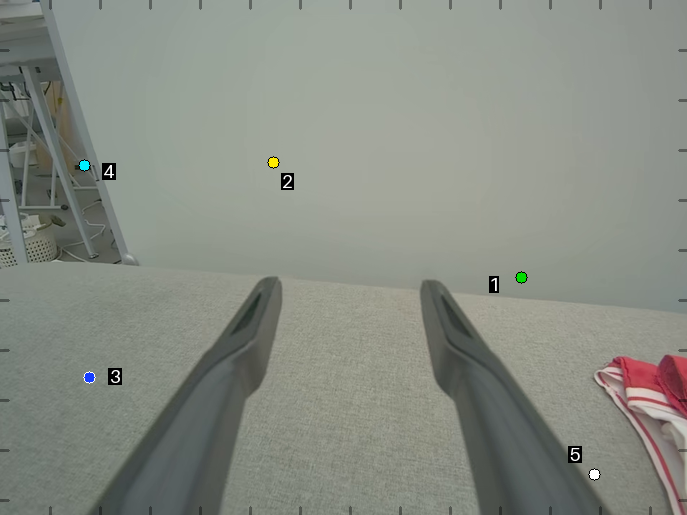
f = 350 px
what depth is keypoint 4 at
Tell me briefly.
Close to 2.727 m.

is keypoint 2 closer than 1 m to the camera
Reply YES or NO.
YES

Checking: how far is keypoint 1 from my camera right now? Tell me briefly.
About 0.596 m from the camera.

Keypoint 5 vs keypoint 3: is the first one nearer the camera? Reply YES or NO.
YES

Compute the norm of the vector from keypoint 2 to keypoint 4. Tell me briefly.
Just about 2.921 m.

